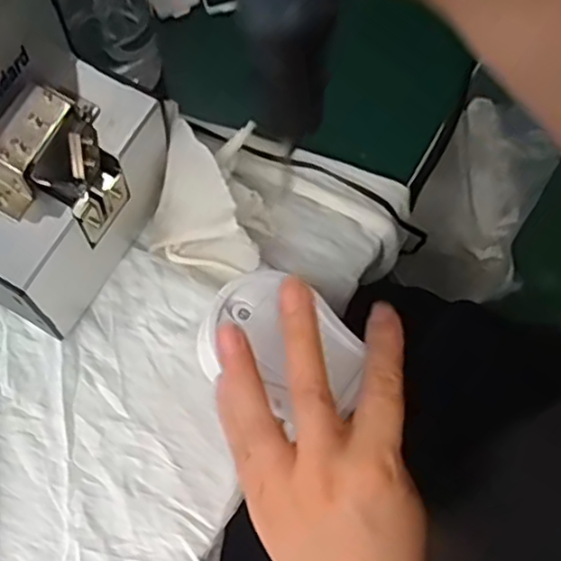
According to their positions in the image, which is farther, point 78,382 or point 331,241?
point 331,241

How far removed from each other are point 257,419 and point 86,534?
0.423ft

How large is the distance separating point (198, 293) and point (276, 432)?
0.124 m

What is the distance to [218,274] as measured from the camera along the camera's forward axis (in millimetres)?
386

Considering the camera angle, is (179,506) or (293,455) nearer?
(293,455)

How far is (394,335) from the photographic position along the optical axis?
0.315 metres

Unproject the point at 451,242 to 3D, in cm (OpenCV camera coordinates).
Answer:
(23.3, -4.7, 94.3)

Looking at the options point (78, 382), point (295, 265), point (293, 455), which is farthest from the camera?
point (295, 265)

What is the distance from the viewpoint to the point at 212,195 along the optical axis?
1.204ft

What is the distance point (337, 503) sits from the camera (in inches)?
10.90

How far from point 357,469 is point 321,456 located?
1.7cm

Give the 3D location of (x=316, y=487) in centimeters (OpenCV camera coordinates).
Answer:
(1.7, 9.4, 28.0)

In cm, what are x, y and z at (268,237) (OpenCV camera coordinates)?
(-0.8, -2.5, 40.2)

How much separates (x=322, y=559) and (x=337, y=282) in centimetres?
16.9

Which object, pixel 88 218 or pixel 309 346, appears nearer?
pixel 309 346

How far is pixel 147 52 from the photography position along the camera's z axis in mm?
441

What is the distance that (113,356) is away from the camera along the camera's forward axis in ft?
1.202

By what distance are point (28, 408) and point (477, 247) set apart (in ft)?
2.397

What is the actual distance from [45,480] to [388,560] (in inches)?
7.64

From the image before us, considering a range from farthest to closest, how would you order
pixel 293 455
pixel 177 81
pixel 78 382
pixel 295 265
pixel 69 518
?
pixel 177 81
pixel 295 265
pixel 78 382
pixel 69 518
pixel 293 455

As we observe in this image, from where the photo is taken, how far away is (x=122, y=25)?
1.417ft

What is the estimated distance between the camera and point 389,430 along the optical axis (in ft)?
0.944

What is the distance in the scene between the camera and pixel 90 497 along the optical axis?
33.2cm
